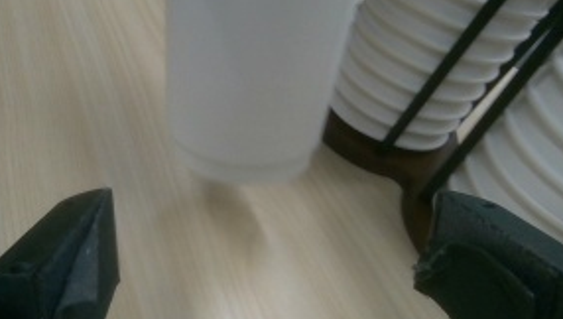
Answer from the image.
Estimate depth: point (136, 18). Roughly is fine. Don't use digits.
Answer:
Twenty-nine centimetres.
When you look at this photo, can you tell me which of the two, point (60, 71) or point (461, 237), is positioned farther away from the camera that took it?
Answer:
Point (60, 71).
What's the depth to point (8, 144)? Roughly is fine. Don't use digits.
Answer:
Nineteen centimetres.
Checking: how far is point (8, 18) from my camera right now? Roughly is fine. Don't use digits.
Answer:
Twenty-five centimetres.
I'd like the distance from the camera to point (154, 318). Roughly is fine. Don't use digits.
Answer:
Sixteen centimetres.
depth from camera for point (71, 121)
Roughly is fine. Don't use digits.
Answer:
Twenty-one centimetres.
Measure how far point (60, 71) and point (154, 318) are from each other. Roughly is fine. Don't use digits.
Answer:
Sixteen centimetres.
